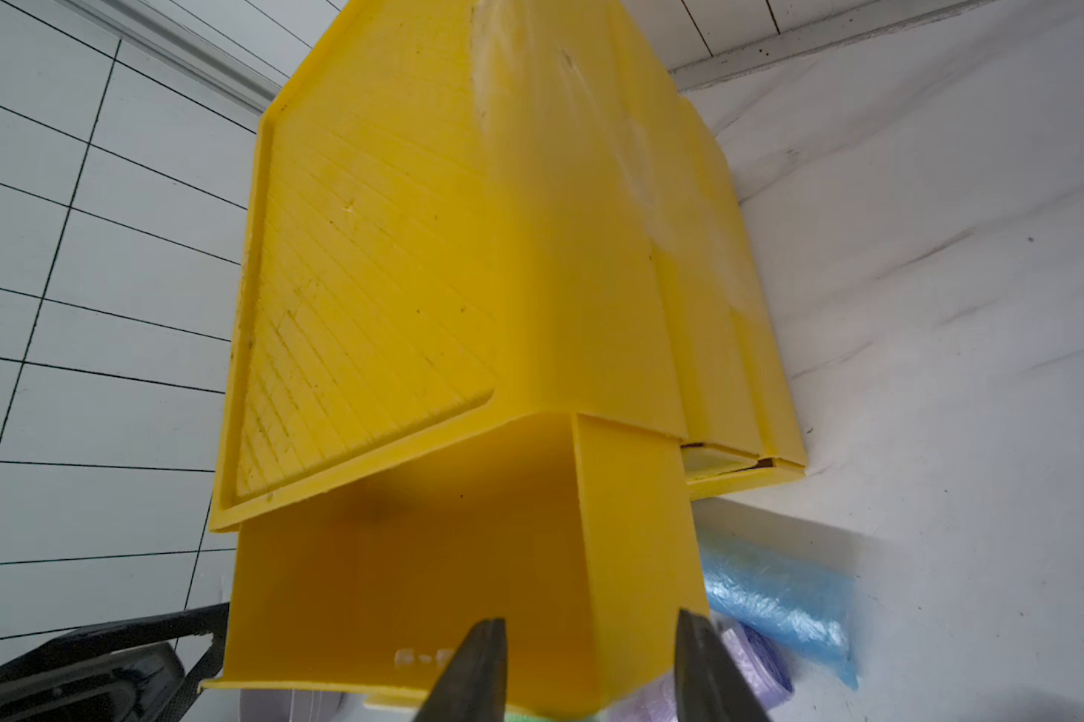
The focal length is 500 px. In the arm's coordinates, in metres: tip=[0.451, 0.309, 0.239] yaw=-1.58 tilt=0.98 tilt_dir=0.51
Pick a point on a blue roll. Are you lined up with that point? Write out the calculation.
Blue roll: pixel (790, 597)
Going straight down, the gripper lands at: (627, 637)
Offset right in the picture ≈ -0.013 m, ignoring height (the point only appears right of the landing spot because of the viewpoint)
Offset up in the picture ≈ -0.002 m
Picture right, in the arm's axes = (cos(yaw), sin(yaw)) = (cos(-1.58), sin(-1.58)) = (-0.009, -1.000)
Picture up, in the arm's axes = (-sin(yaw), cos(yaw)) = (1.000, -0.009)
Move = offset right × picture right + offset up × picture up = -0.013 × (-0.009, -1.000) + (-0.002) × (1.000, -0.009) = (-0.002, 0.013) m
Goal = tip + move = (0.451, 0.309) + (-0.002, 0.013) = (0.449, 0.322) m
Distance to move = √((-0.002)² + 0.013²) = 0.013 m
Lined up (within 0.02 m)? 0.013 < 0.02, so yes
